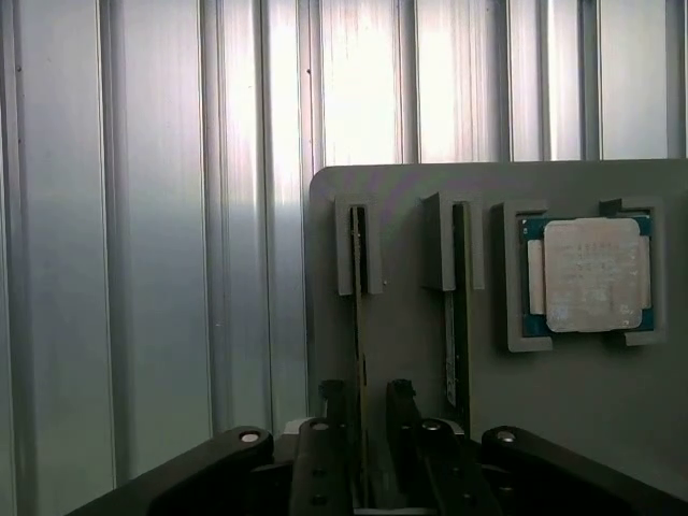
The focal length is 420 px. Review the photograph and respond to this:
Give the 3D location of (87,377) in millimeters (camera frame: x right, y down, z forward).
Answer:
(-103, 46, 169)

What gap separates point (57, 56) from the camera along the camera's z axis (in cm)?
16.9

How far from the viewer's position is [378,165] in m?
0.170

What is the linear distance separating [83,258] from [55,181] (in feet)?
0.109

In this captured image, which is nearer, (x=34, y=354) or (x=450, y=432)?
(x=450, y=432)

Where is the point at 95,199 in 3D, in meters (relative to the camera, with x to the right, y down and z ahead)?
(-0.100, -0.026, 0.170)

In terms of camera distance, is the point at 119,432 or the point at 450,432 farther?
the point at 119,432

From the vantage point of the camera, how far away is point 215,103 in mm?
173

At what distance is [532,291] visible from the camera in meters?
0.160

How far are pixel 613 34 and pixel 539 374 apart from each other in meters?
0.150

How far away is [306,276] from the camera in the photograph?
174mm

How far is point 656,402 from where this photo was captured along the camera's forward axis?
0.176m

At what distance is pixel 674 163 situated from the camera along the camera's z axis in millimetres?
178

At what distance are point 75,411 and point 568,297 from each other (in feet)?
0.653

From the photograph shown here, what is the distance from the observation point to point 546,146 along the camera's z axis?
0.180 meters

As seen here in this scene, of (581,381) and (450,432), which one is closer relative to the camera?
(450,432)

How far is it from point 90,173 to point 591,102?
0.698ft
